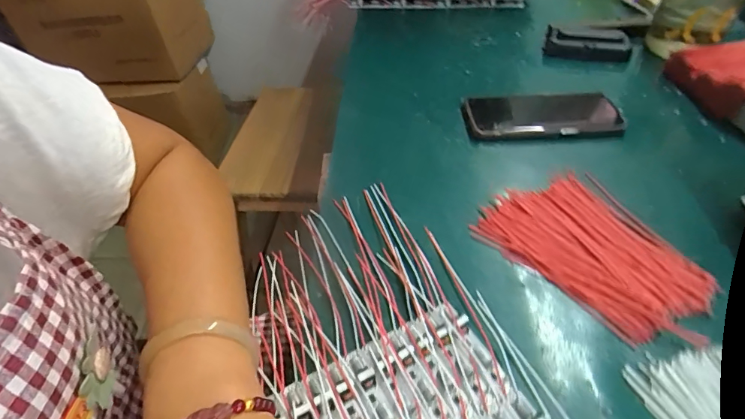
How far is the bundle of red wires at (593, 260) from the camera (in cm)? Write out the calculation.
Endpoints: (496, 196), (708, 342)
Real span: about 21.1 cm
Span in pixels = sqrt((708 - 496)^2 + (342 - 196)^2) = 257 px
Focal length: about 430 px
Distance = focal length * real span / span in pixels = 430 * 21.1 / 257 = 35.3 cm
